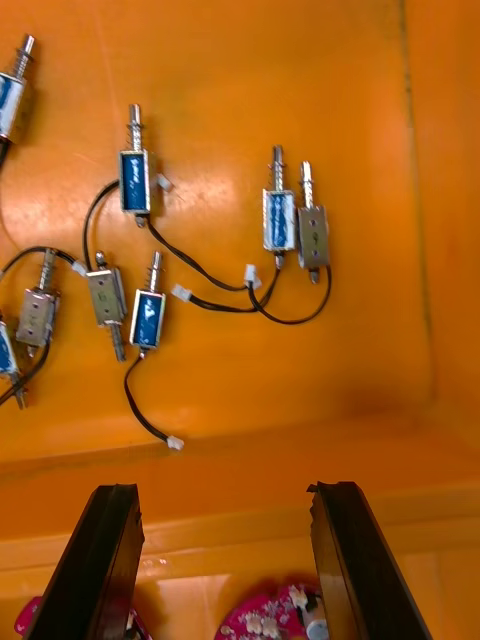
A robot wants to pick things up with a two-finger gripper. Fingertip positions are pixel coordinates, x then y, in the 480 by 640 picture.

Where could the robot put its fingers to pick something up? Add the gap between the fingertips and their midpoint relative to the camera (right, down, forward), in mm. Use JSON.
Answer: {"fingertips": [[105, 168], [178, 170]], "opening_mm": 39, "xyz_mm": [-46, -74, 205]}

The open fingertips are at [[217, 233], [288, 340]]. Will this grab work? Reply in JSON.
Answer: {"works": true}

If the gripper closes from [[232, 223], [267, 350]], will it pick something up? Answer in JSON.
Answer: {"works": true}

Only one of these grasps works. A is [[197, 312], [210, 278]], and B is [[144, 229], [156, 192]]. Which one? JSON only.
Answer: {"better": "A", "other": "misses"}

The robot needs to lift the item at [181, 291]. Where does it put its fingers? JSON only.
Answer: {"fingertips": [[194, 319], [217, 276]]}

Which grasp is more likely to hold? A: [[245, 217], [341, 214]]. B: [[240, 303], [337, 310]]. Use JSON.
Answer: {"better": "A", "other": "slips"}

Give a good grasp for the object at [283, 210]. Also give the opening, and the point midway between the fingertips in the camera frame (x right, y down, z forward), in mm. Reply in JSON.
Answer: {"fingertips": [[243, 219], [344, 223]], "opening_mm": 53, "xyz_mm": [34, -47, 208]}

